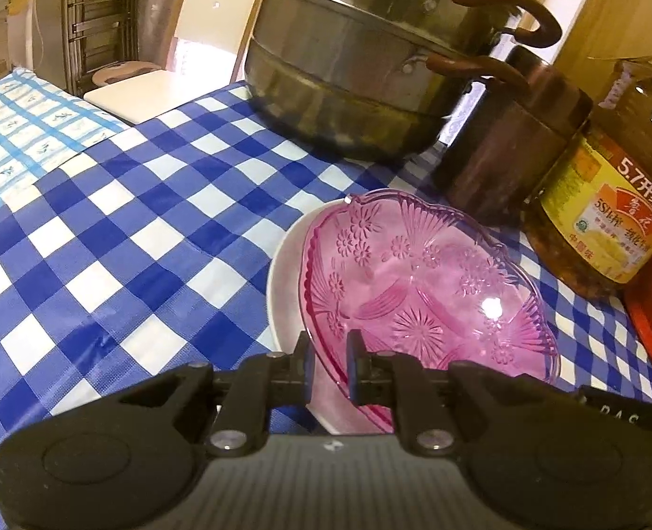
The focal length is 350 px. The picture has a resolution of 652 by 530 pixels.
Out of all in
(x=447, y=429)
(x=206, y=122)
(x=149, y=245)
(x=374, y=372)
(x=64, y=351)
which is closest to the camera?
(x=447, y=429)

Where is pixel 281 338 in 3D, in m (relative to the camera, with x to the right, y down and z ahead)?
(-0.020, 0.033, 0.155)

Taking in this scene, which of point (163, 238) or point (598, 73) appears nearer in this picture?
point (163, 238)

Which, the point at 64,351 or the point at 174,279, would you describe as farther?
the point at 174,279

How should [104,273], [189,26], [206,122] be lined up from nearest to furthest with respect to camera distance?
[104,273]
[206,122]
[189,26]

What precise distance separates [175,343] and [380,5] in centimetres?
28.1

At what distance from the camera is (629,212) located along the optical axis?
0.246 m

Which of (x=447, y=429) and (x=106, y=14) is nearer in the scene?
(x=447, y=429)

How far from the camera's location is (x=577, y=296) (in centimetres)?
32.5

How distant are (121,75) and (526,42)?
1781mm

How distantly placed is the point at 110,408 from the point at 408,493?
0.207 feet

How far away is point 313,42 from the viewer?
26.5 cm

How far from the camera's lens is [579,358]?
264 millimetres

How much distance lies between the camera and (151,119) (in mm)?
293

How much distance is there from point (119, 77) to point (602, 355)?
1940 mm

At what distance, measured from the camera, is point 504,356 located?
0.693ft

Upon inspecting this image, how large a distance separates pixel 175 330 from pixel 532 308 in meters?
0.235

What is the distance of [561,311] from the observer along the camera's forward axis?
11.84 inches

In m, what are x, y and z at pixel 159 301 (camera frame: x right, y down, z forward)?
(-0.096, 0.022, 0.187)

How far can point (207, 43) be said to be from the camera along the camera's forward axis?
3.422ft

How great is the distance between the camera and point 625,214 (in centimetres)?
24.9

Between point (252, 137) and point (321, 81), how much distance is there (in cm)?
8.7

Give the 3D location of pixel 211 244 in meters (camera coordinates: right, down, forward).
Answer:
(-0.076, -0.014, 0.227)
